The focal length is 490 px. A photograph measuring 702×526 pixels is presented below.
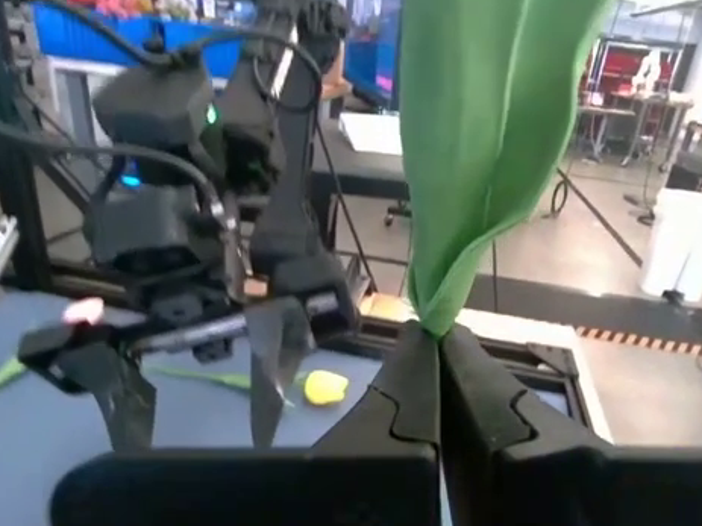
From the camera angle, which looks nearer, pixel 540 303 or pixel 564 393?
pixel 564 393

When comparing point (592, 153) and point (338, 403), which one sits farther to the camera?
point (592, 153)

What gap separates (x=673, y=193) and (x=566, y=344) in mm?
2628

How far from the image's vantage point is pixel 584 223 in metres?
4.072

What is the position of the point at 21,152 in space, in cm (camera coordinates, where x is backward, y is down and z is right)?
(-63.2, -13.7, -40.5)

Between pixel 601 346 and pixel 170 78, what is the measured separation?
97.26 inches

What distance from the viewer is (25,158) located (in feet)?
2.083

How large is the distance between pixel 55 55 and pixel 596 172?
423.0 centimetres

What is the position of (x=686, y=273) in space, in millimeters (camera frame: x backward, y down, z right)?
(-2794, 65, 2033)

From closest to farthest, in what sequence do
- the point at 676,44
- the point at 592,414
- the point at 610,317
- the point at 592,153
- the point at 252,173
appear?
the point at 252,173, the point at 592,414, the point at 610,317, the point at 676,44, the point at 592,153

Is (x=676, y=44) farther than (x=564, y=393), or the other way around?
(x=676, y=44)

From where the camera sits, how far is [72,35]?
215.7cm

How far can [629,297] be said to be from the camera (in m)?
2.808

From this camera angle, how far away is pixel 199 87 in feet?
0.940

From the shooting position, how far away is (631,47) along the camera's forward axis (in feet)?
13.266

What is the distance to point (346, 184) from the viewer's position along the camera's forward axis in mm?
948

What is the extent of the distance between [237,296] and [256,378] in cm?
5.8

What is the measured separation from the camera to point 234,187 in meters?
0.362

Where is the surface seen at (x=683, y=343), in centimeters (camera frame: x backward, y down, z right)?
(-237.1, 41.5, 171.0)

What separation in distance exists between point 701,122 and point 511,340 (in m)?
4.270

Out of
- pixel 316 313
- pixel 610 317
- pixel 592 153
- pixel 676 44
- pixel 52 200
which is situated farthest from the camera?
pixel 592 153

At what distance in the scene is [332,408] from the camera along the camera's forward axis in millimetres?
528

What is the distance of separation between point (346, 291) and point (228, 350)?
91 mm
